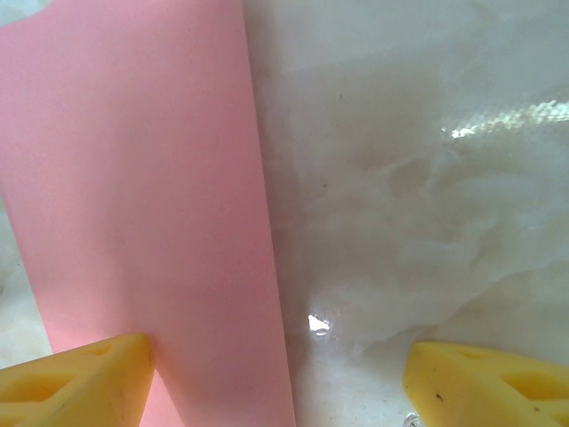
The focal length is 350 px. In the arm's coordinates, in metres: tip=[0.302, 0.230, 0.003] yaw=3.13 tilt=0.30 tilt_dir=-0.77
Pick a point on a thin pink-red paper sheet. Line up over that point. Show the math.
Thin pink-red paper sheet: at (133, 191)
Where the gripper would land: (287, 349)
Gap right in the image ≈ -0.035 m
Gap up in the image ≈ 0.043 m
Image right, in the arm's axes = (cos(yaw), sin(yaw)) = (cos(3.13), sin(3.13)) = (-1.000, 0.012)
Image up, in the arm's axes = (-sin(yaw), cos(yaw)) = (-0.012, -1.000)
Move = gap right × image right + gap up × image up = -0.035 × (-1.000, 0.012) + 0.043 × (-0.012, -1.000) = (0.034, -0.043) m
New position = tip + move = (0.302, 0.230) + (0.034, -0.043) = (0.336, 0.187) m
Distance to move = √(0.034² + (-0.043)²) = 0.055 m
Lined up before the move (within 0.02 m)? 0.055 ≥ 0.02, so no
